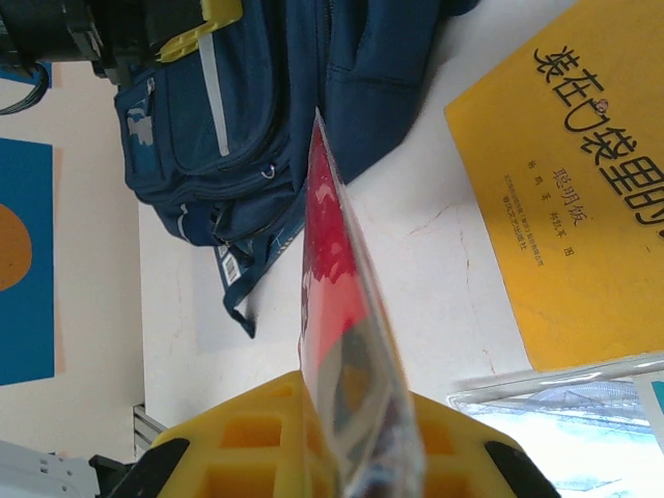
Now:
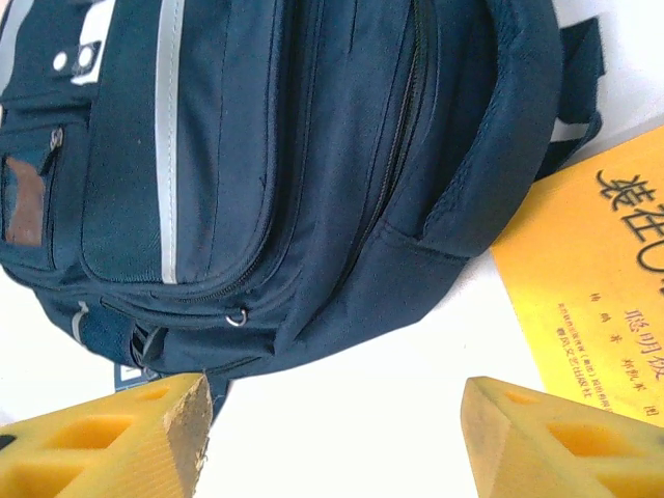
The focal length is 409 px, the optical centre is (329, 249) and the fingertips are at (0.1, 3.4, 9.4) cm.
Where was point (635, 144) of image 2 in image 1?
[564, 18]
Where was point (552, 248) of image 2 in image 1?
[498, 129]
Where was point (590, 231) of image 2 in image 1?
[528, 107]
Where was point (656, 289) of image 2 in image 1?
[578, 147]
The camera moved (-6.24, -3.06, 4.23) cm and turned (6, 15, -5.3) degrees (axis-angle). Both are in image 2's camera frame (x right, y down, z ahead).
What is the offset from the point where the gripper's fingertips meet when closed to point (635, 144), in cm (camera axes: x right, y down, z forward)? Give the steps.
Match in image 1: (564, 18)
Lens distortion: small
Without the rotation = (564, 18) rotated by (-6, -15, 5.3) degrees = (446, 107)
Shift in x = 446 − 635 = -189 px
Pixels from centre = 446 − 329 = 117 px
Depth = (focal length × move right − pixels from centre × move ahead) / shift = (409 × (-6.24) − 117 × 4.23) / (-189) = (-2552.16 − 494.91) / (-189) = -3047.07 / (-189) = 16.1 cm
Right of the camera ≈ 12.2 cm
Down from the camera ≈ -4.2 cm
From the fingertips = (right, down, depth) − fingertips = (12.2, -4.2, 16.1) − (0.1, 3.4, 9.4) = (12.1, -7.6, 6.7) cm
Is that point where the fingertips would close? no
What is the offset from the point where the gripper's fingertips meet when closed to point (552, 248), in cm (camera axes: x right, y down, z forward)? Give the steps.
Match in image 1: (498, 129)
Lens distortion: small
Without the rotation = (498, 129) rotated by (-6, -15, 5.3) degrees = (388, 191)
Shift in x = 388 − 552 = -164 px
Pixels from centre = 388 − 329 = 59 px
Depth = (focal length × move right − pixels from centre × move ahead) / shift = (409 × (-6.24) − 59 × 4.23) / (-164) = (-2552.16 − 249.57) / (-164) = -2801.73 / (-164) = 17.1 cm
Right of the camera = (x − centre x) × depth / focal length = (552 − 329) × 17.1 / 409 = 9.3 cm
Down from the camera = (y − centre y) × depth / focal length = (248 − 249) × 17.1 / 409 = 0.0 cm
From the fingertips = (right, down, depth) − fingertips = (9.3, 0.0, 17.1) − (0.1, 3.4, 9.4) = (9.2, -3.4, 7.7) cm
Is that point where the fingertips would close? no
